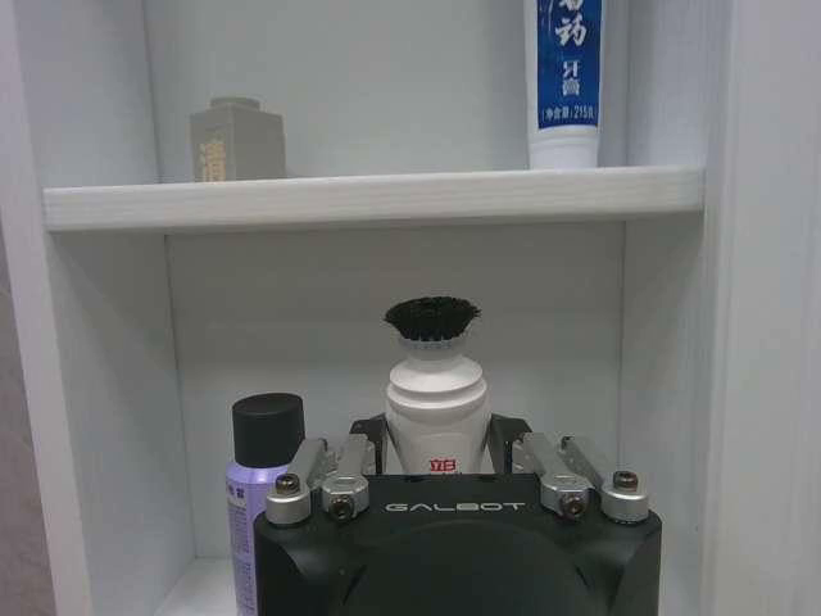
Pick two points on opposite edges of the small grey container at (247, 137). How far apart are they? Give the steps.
Real span ~ 4.3 cm
Edges: (192, 140), (284, 136)
Span in pixels = sqrt((284 - 192)**2 + (140 - 136)**2) = 92 px
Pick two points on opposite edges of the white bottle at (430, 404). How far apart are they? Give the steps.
Real span ~ 4.0 cm
Edges: (388, 404), (486, 404)
Span in pixels = 486 - 388 = 98 px
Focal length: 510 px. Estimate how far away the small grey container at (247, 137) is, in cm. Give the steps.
Depth = focal length * real span / span in pixels = 510 * 4.3 / 92 = 23.8 cm
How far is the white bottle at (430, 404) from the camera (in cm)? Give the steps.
Depth = focal length * real span / span in pixels = 510 * 4.0 / 98 = 20.8 cm
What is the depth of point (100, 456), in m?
0.24
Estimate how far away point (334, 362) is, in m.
0.30
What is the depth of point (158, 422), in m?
0.28
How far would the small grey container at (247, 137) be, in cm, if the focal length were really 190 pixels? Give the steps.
Depth = focal length * real span / span in pixels = 190 * 4.3 / 92 = 8.9 cm
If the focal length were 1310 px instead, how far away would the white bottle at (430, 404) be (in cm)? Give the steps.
Depth = focal length * real span / span in pixels = 1310 * 4.0 / 98 = 53.5 cm
